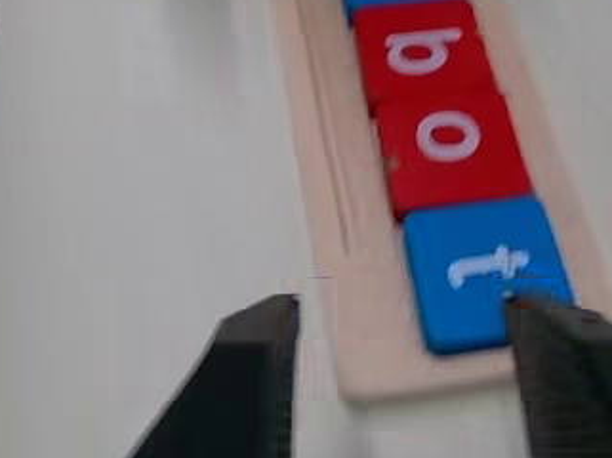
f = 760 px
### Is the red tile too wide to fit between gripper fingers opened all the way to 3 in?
nope

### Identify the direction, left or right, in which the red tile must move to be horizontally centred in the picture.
left

